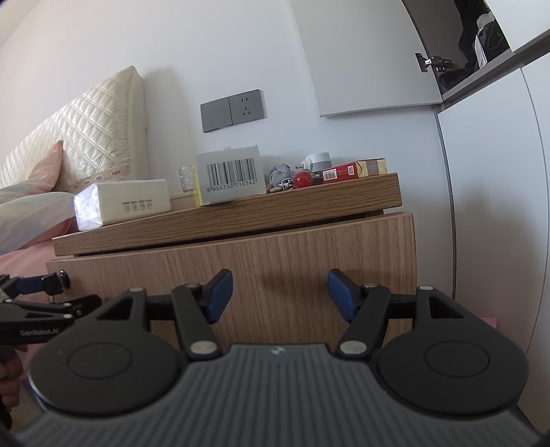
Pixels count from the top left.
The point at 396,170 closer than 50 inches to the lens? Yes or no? Yes
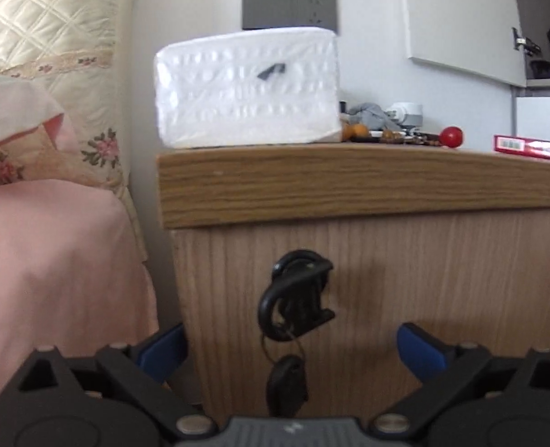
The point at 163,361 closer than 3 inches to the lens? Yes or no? No
